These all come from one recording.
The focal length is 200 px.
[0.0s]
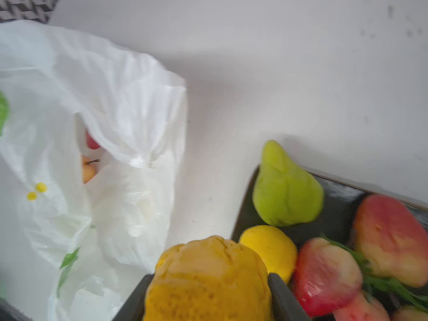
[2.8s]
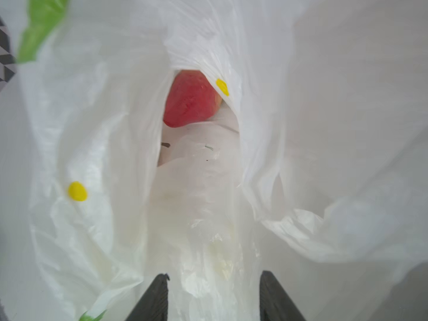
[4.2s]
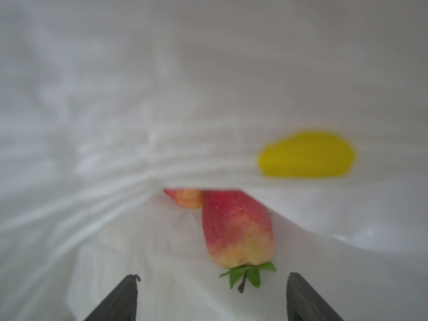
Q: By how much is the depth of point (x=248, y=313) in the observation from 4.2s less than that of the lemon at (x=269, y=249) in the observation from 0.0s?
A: 1.7 in
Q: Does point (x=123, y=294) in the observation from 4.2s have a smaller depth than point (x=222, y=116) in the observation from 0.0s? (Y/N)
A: Y
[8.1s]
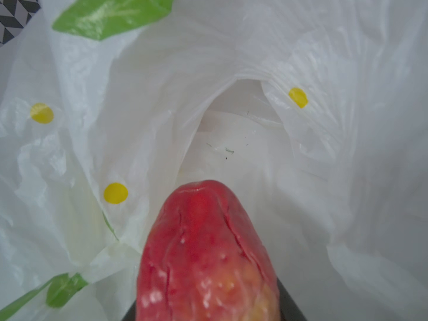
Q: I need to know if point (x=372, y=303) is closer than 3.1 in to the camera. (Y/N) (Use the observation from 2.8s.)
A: N
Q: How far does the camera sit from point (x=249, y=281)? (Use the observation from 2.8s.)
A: 6.8 in
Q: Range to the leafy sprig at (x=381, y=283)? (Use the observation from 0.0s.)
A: 7.1 in
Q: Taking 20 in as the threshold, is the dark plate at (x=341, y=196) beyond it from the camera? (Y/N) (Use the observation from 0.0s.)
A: N
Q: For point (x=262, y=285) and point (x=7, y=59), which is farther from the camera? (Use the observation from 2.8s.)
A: point (x=7, y=59)
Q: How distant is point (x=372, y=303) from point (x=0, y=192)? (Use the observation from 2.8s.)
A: 17.1 in
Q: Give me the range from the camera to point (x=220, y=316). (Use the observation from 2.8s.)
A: 6.5 in
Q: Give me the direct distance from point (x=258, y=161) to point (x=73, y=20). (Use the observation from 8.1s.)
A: 5.8 in
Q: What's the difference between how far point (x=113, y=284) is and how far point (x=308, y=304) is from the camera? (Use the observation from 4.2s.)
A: 4.3 in
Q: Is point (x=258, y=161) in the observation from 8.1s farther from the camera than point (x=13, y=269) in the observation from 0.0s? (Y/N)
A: N
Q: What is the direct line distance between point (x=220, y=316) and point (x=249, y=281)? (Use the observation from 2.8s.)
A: 1.4 in
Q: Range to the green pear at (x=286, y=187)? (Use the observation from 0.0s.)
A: 7.4 in
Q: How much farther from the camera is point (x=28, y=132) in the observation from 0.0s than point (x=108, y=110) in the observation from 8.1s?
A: 4.7 in
